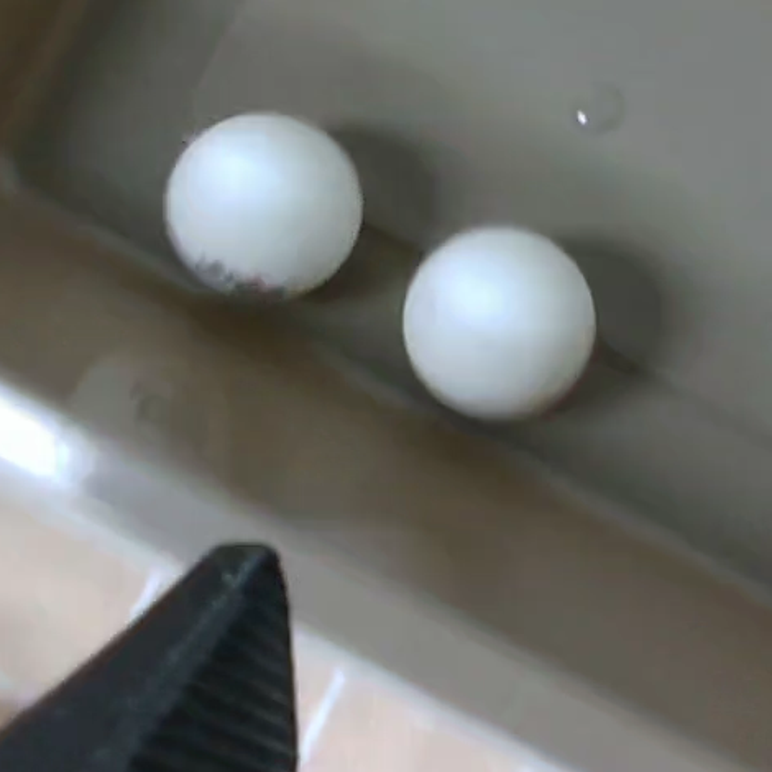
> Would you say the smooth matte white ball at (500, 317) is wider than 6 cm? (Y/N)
N
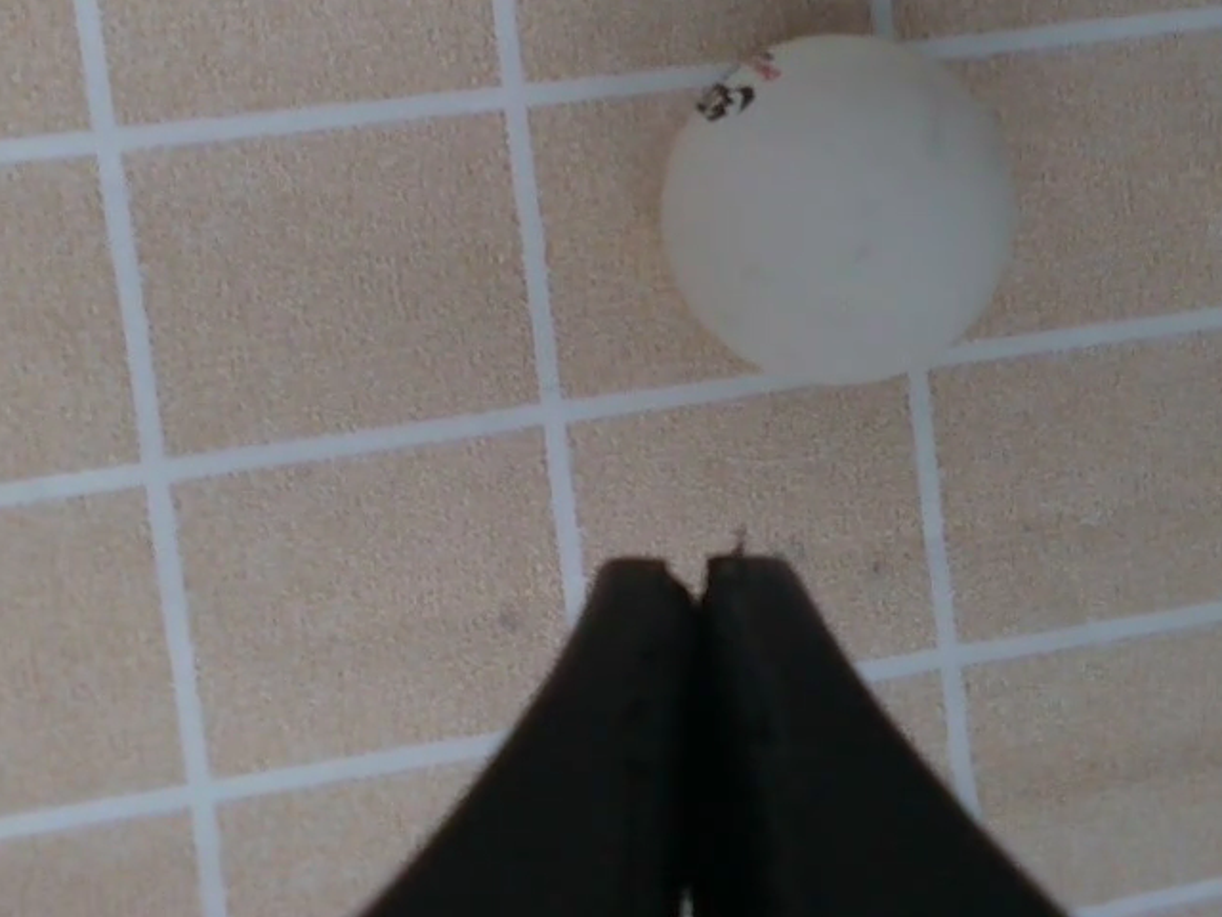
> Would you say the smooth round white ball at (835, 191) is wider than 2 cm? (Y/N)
Y
